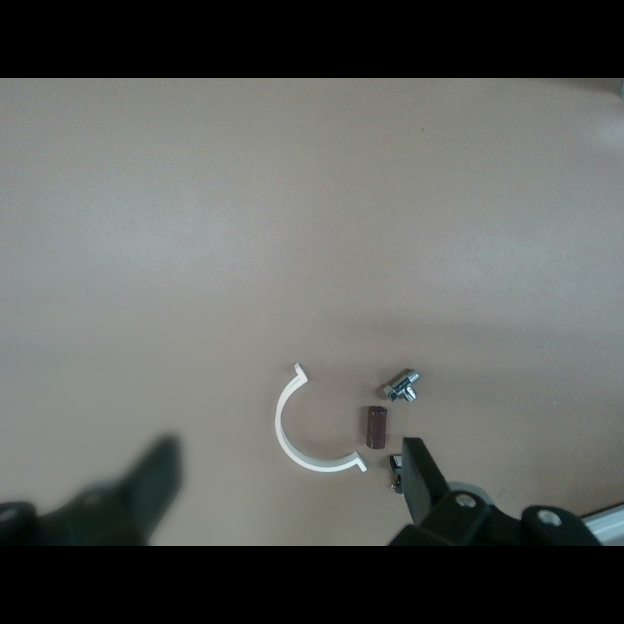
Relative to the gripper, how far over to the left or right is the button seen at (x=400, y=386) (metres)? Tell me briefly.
Probably 0.141 m right.
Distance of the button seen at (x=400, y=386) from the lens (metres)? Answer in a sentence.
The camera is 0.585 m from the button seen at (x=400, y=386).
